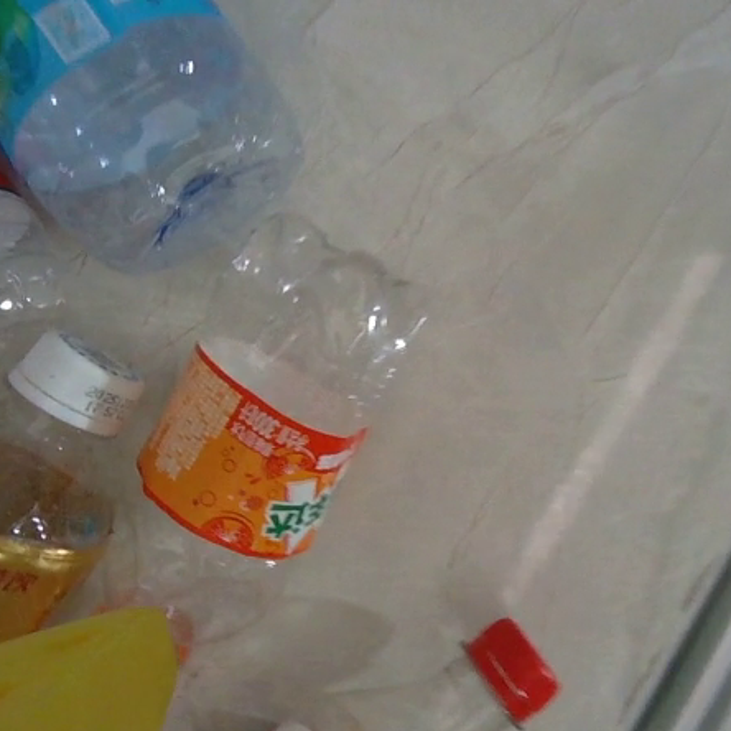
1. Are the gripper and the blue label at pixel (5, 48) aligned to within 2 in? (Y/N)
N.
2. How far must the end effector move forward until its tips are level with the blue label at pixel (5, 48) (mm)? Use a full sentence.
Moving straight along its axis, the tool tip reaches the level of the blue label at pixel (5, 48) after 99 mm.
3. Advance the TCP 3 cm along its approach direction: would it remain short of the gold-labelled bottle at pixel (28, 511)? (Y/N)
Y.
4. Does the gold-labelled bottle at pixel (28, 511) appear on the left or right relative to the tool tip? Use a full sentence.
The gold-labelled bottle at pixel (28, 511) lies to the gripper's left.
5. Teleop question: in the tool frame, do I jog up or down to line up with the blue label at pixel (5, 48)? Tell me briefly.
Move the gripper up.
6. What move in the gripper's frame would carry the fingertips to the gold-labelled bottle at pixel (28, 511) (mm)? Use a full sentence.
It's 115 mm left, 29 mm down and 71 mm forward in the gripper's frame.
